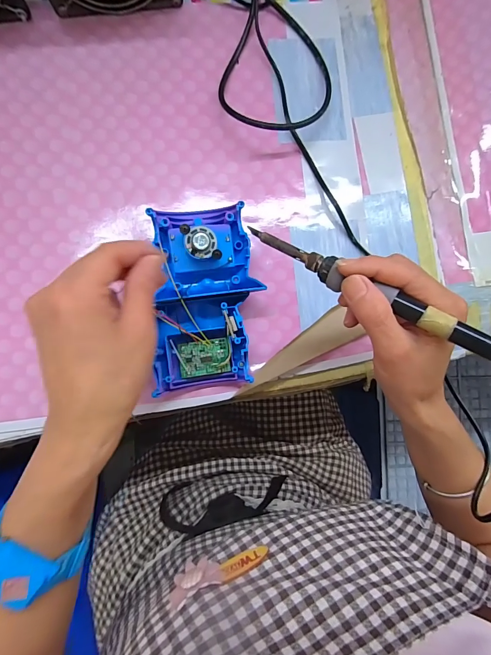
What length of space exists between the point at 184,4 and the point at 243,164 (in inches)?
6.69

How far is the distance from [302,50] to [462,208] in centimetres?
23.0

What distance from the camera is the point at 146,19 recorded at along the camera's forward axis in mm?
358

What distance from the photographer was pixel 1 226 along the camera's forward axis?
1.098 ft

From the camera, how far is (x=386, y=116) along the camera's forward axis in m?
0.356

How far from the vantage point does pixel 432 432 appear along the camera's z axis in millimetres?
244

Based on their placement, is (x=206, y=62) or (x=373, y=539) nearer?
(x=373, y=539)

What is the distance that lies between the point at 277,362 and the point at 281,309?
5.2 cm

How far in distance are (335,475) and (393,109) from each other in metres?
0.439

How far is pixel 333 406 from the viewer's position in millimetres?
533

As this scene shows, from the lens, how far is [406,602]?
193 millimetres

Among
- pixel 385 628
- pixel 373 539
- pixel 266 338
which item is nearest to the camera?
pixel 385 628

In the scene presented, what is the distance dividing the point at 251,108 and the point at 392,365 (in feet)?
0.943

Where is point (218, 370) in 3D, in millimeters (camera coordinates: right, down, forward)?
(-22, 38, 308)

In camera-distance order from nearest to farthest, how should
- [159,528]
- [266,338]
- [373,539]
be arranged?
1. [373,539]
2. [266,338]
3. [159,528]

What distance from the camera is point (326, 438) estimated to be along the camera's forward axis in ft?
1.596

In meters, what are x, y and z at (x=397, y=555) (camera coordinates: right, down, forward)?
(0.105, 0.155, 0.227)

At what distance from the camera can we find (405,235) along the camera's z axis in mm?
344

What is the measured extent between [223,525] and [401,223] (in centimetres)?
36.2

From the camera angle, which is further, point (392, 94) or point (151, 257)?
point (392, 94)

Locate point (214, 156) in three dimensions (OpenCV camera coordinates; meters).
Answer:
(-0.028, -0.165, 0.347)

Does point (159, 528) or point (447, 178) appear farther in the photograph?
point (159, 528)

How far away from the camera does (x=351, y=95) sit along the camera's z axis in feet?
1.171
